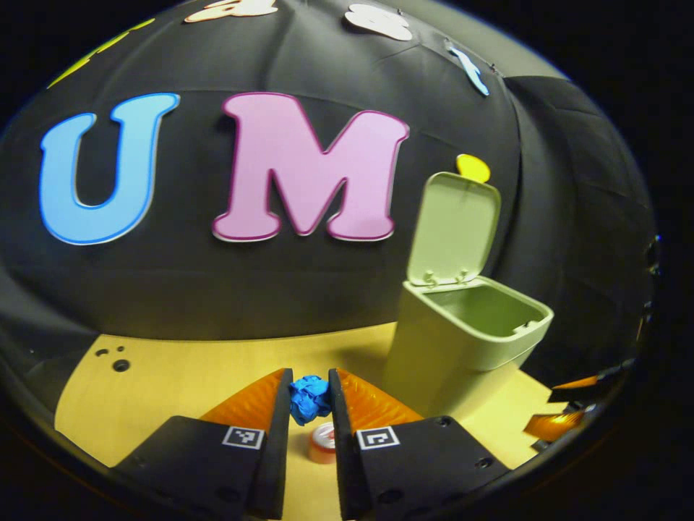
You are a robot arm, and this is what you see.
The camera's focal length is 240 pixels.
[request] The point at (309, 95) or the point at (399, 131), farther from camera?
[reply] point at (399, 131)
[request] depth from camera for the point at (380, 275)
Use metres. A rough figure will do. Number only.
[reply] 0.54
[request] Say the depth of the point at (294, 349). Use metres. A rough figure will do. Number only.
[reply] 0.56
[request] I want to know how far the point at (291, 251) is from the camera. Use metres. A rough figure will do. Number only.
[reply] 0.43
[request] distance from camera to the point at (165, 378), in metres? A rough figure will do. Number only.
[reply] 0.34
